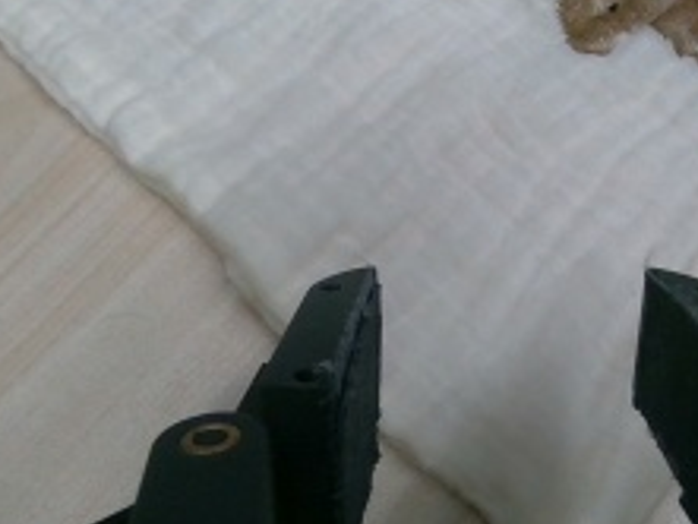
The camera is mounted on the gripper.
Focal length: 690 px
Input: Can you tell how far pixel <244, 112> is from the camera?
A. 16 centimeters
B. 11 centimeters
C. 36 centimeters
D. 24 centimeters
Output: A. 16 centimeters
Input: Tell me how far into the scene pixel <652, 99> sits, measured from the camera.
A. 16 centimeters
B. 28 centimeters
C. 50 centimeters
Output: A. 16 centimeters
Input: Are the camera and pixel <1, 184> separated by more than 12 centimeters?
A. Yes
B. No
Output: A. Yes
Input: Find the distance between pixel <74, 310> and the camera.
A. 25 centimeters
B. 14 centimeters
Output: B. 14 centimeters
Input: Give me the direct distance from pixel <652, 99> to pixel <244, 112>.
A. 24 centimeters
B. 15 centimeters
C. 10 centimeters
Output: C. 10 centimeters
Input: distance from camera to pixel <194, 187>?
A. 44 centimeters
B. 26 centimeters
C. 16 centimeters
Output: C. 16 centimeters
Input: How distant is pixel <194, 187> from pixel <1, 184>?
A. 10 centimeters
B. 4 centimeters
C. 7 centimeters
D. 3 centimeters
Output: B. 4 centimeters
